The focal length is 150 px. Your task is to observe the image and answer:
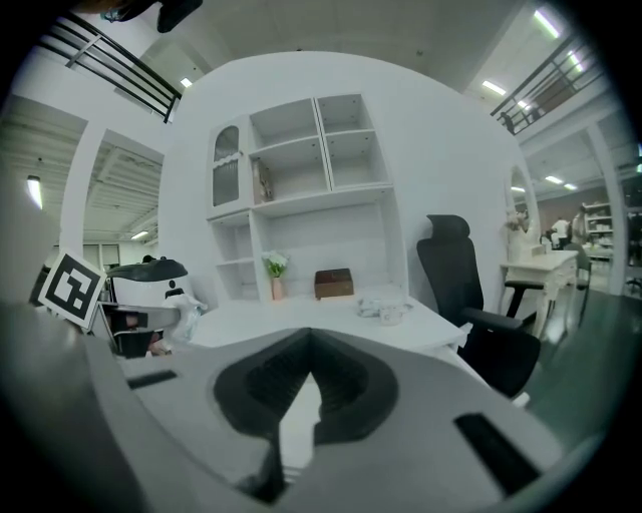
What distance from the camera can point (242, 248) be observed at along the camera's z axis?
93.5 cm

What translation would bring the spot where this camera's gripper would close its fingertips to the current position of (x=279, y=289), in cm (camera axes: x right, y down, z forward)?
(-21.0, 13.0, 71.2)

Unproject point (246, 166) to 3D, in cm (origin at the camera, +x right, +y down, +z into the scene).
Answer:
(-36.8, -45.9, 66.6)

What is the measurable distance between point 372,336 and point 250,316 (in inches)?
19.91

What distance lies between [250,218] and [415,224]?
945 mm

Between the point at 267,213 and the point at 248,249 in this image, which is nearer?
the point at 267,213

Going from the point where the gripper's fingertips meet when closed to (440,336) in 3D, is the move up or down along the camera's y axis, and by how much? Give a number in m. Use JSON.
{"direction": "down", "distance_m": 0.150}

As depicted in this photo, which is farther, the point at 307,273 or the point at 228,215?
the point at 307,273

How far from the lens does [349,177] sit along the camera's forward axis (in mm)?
856

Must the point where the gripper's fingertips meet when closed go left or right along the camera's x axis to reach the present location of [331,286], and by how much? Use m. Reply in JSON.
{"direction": "right", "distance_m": 0.071}

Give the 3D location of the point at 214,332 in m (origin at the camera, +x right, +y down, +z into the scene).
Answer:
(-0.378, 0.276, 0.453)

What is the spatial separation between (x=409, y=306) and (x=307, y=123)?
1.180 metres

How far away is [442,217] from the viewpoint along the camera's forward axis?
0.729 m

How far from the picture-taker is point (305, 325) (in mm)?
495

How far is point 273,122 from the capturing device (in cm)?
76.3

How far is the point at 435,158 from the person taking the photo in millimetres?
779

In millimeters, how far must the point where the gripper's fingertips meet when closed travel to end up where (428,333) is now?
402

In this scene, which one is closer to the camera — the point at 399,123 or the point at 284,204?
the point at 284,204

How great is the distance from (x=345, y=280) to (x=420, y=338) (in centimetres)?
44.8

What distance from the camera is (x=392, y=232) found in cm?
71.9

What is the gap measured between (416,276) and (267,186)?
1.066m

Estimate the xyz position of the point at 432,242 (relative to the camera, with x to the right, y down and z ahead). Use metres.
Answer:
(0.626, -0.073, 0.712)

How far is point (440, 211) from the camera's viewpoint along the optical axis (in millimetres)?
805

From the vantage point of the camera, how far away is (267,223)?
0.869 metres

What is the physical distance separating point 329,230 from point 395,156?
65.8cm
